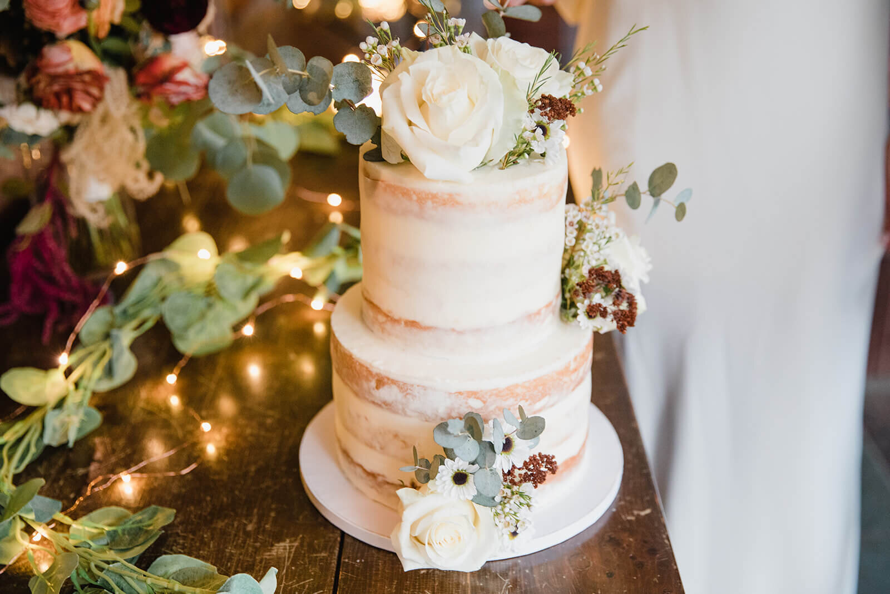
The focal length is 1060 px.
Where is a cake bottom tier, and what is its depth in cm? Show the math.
Location: (445, 391)
Opposite edges: (335, 402), (589, 393)
Size in the image = sqrt((589 - 335)^2 + (402 - 393)^2) = 254 px
Actual size: about 19.4 cm
Distance = focal length * actual size / size in the image = 1060 * 19.4 / 254 = 81.0 cm
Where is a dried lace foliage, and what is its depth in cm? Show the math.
Location: (109, 151)
Opposite edges: (97, 224), (122, 69)
Size in the image = sqrt((122 - 97)^2 + (224 - 69)^2) = 157 px
Actual size: about 16.2 cm
Distance = focal length * actual size / size in the image = 1060 * 16.2 / 157 = 109.4 cm
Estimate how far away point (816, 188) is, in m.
0.985
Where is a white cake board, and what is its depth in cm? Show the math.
Location: (382, 519)
Opposite edges: (302, 485), (618, 490)
Size in the image = sqrt((618 - 302)^2 + (490 - 485)^2) = 316 px
Actual size: about 25.5 cm
Distance = focal length * actual size / size in the image = 1060 * 25.5 / 316 = 85.5 cm
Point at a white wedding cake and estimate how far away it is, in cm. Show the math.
Location: (456, 317)
Opposite edges: (395, 507), (497, 170)
Size in the image = sqrt((497 - 395)^2 + (507 - 170)^2) = 352 px
Actual size: about 26.1 cm
Distance = focal length * actual size / size in the image = 1060 * 26.1 / 352 = 78.6 cm
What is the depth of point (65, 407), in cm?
95.3
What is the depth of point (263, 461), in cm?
91.8
